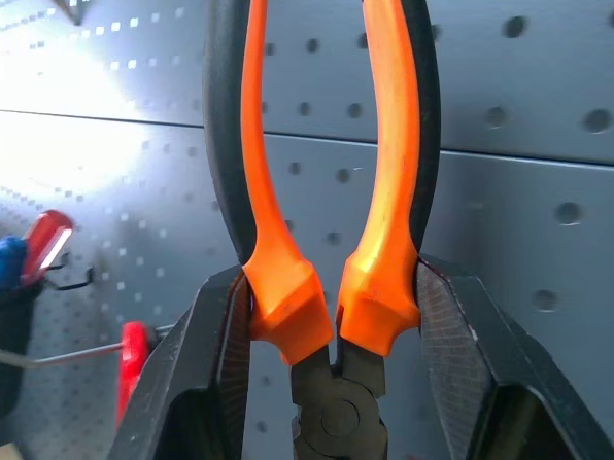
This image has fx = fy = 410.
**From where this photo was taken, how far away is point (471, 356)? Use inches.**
2.6in, roughly.

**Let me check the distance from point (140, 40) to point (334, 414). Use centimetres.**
Somewhere around 23.6cm.

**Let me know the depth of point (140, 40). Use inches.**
It's about 9.3in away.

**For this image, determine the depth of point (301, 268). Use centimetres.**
8.2cm.

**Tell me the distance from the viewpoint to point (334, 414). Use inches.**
I'd estimate 3.4in.

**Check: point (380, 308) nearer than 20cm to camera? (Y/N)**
Y

